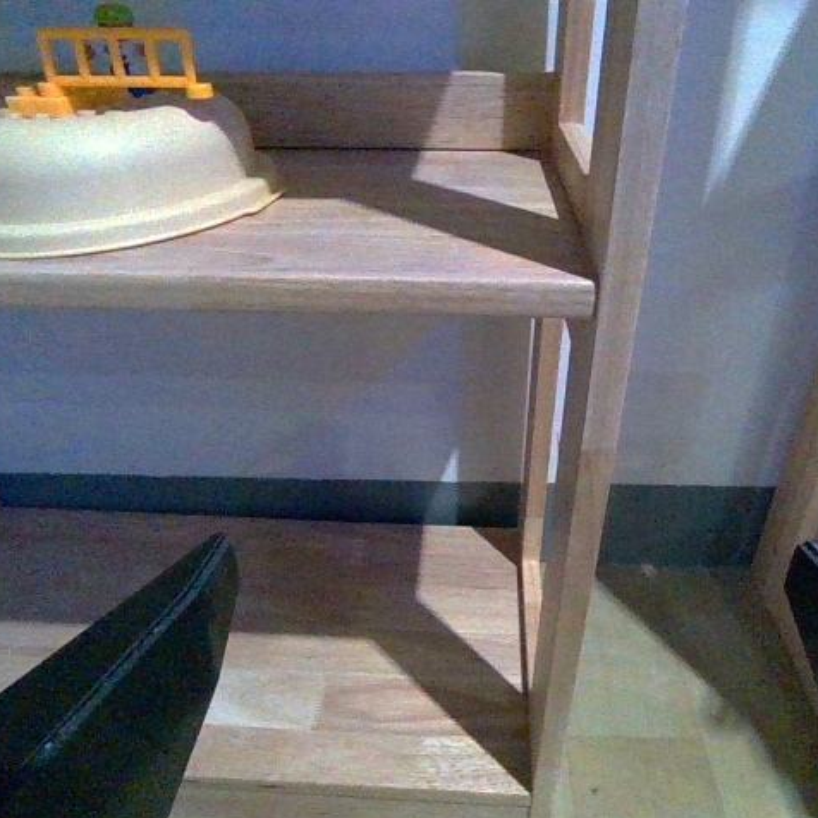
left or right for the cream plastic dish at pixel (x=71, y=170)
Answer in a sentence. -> With respect to the fingers, the cream plastic dish at pixel (x=71, y=170) is located on the left.
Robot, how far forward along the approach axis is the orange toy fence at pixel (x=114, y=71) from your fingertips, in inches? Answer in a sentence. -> Measured along the approach axis, the fingertips are short of the orange toy fence at pixel (x=114, y=71) by 12.8 in.
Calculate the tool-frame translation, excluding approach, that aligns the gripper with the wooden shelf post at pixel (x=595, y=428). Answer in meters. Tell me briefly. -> Go 0.061 m right and 0.095 m down.
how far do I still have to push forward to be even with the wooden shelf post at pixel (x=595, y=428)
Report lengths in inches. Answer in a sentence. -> The approach depth from the fingertips to the wooden shelf post at pixel (x=595, y=428) is about 7.9 in.
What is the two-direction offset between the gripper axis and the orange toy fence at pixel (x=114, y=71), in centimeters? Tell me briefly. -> It's 18.4 cm left and 5.1 cm up.
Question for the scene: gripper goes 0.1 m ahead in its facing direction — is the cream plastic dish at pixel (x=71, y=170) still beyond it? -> yes
